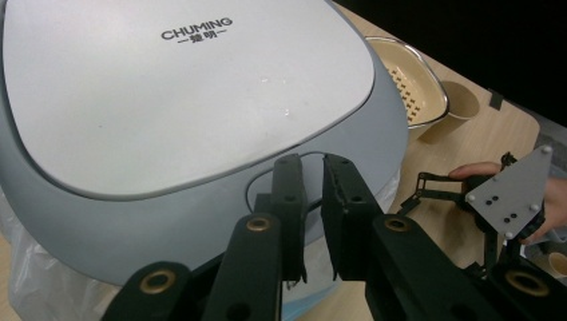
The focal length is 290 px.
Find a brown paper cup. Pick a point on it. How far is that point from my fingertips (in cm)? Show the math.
Where the fingertips would meet: at (309, 177), depth ≈ 11.2 cm
Brown paper cup: at (463, 102), depth ≈ 43.8 cm
Ahead = object depth - fingertip depth = 43.8 - 11.2 = 32.6 cm
Right of the fingertips ≈ 26.6 cm
Down from the fingertips ≈ -9.5 cm
Distance = √(ahead² + right² + down²) = √(32.6² + 26.6² + (-9.5)²) = 43.1 cm
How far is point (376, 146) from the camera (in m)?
0.14
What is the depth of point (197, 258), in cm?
8.2
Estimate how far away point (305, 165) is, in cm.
10.3
